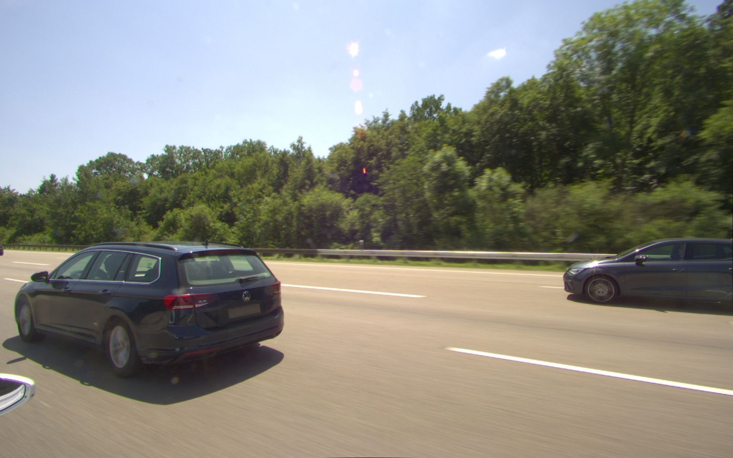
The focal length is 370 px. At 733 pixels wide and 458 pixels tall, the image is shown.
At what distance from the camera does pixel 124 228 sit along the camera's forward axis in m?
50.0

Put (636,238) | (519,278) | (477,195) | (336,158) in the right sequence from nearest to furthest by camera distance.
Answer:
1. (519,278)
2. (636,238)
3. (477,195)
4. (336,158)

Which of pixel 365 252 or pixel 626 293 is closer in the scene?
pixel 626 293

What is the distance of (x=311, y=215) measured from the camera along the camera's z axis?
3090cm

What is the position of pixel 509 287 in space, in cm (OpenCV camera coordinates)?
(434, 150, 1141)

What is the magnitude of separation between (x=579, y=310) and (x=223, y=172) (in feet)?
219

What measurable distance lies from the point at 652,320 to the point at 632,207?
16.7 meters

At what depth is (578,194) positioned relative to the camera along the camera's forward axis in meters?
21.0

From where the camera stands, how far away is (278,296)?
3329 millimetres

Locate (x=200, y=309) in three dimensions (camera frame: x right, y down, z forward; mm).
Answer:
(-1498, 638, 3371)

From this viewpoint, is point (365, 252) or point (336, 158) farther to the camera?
point (336, 158)

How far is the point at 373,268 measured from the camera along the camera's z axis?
18581 millimetres

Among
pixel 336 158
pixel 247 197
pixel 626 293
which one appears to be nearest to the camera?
pixel 626 293

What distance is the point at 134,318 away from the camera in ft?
12.8

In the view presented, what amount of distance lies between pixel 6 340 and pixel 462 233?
2383 cm

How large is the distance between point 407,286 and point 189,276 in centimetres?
868

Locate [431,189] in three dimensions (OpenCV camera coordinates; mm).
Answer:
(4485, -3113, 26041)

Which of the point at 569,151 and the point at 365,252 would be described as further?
the point at 569,151

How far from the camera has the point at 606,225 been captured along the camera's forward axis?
20.1 meters

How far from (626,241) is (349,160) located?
26.5 m

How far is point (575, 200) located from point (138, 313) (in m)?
23.2

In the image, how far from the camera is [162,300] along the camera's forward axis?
12.1 feet

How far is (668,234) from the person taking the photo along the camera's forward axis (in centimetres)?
1896
